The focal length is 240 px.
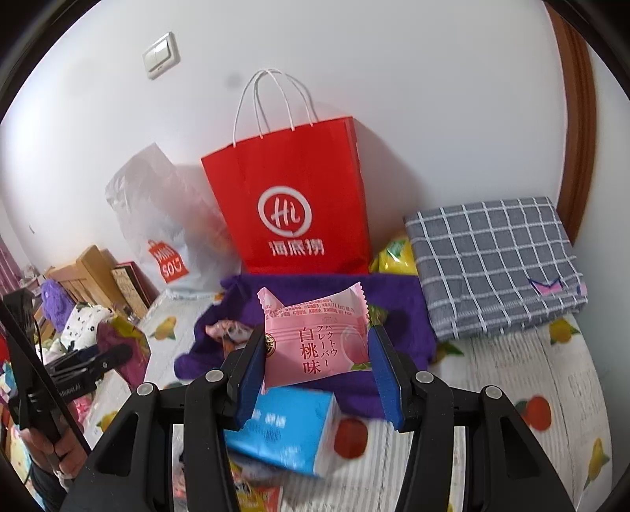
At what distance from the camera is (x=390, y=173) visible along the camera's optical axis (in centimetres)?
39.1

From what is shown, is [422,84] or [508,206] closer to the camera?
[422,84]

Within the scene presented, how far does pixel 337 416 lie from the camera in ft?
0.755

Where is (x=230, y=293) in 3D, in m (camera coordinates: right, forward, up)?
(-0.165, 0.422, -0.047)

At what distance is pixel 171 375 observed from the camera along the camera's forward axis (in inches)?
12.83

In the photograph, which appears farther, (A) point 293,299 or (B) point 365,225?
(A) point 293,299

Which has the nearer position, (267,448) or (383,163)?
(267,448)

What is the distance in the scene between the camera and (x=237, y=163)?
0.314 m

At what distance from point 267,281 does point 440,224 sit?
32.4 centimetres

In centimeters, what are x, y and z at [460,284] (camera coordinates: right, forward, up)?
(20.6, 31.4, -2.5)

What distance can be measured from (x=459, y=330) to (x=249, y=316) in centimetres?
33.8

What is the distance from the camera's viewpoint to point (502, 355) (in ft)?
0.813

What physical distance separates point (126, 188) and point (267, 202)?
0.253 m

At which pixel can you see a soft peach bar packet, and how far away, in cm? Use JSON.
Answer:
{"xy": [315, 335], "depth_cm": 11.0}

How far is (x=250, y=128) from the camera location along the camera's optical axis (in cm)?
37.0

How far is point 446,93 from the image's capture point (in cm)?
27.8

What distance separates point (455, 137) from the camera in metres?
0.323

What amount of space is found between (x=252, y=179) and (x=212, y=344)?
0.855ft
